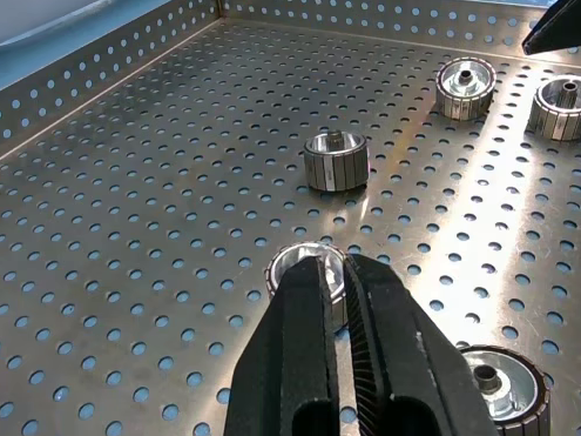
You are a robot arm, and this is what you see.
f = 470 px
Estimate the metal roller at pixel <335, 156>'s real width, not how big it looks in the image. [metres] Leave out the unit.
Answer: 0.034
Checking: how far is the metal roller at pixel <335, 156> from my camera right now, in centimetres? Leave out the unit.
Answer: 23.8
